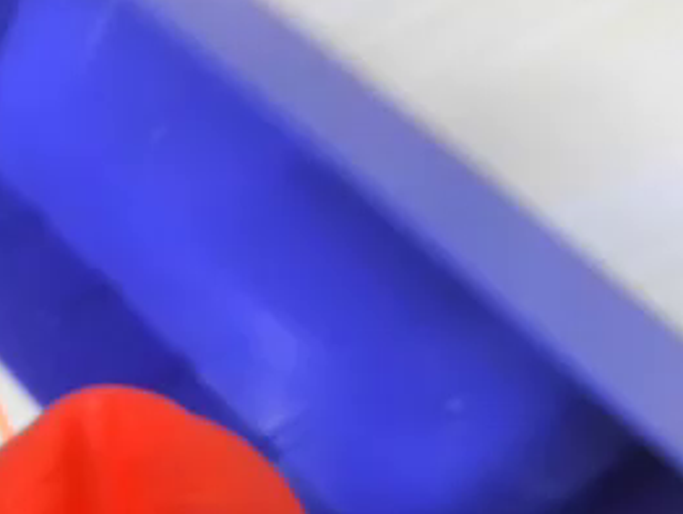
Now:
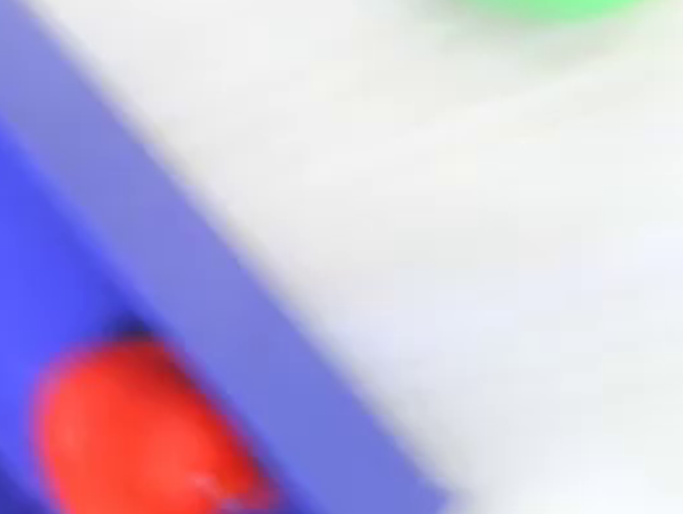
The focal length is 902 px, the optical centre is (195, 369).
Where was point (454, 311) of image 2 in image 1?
out of view
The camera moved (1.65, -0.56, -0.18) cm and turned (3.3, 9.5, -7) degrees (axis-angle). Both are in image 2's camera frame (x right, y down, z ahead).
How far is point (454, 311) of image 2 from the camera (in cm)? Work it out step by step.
In image 1: out of view, so can't triangulate
Estimated depth ≈ 21.6 cm
